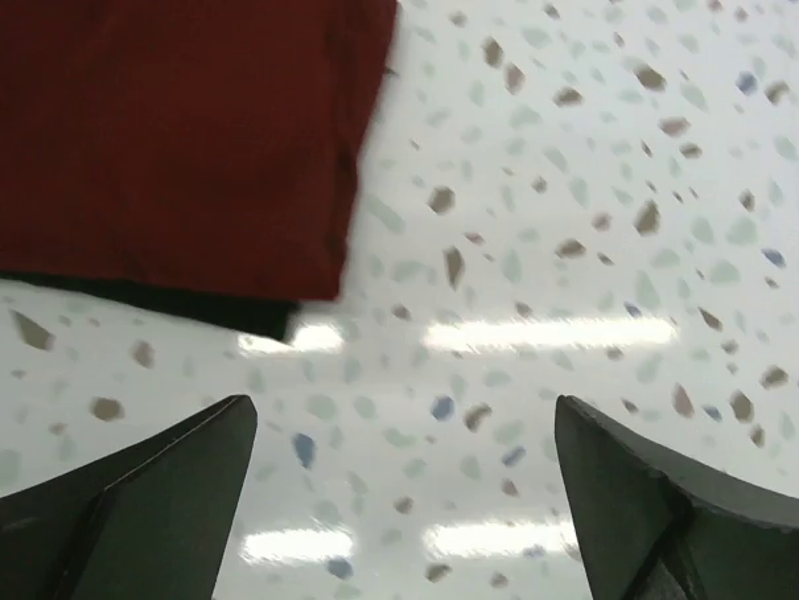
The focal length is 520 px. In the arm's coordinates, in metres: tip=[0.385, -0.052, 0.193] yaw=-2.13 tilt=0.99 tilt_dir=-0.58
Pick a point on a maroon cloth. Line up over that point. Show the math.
Maroon cloth: at (182, 135)
Going straight down, the gripper lands at: (405, 402)
Gap right in the picture ≈ -0.123 m
Gap up in the picture ≈ 0.144 m
Picture right, in the arm's axes = (cos(yaw), sin(yaw)) = (cos(-2.13), sin(-2.13)) = (-0.531, -0.848)
Picture up, in the arm's axes = (-sin(yaw), cos(yaw)) = (0.848, -0.531)
Move = gap right × picture right + gap up × picture up = -0.123 × (-0.531, -0.848) + 0.144 × (0.848, -0.531) = (0.187, 0.028) m
Target = tip + move = (0.385, -0.052) + (0.187, 0.028) = (0.572, -0.024) m
Distance to move = √(0.187² + 0.028²) = 0.189 m
Already lined up (within 0.02 m)? 0.189 ≥ 0.02, so no
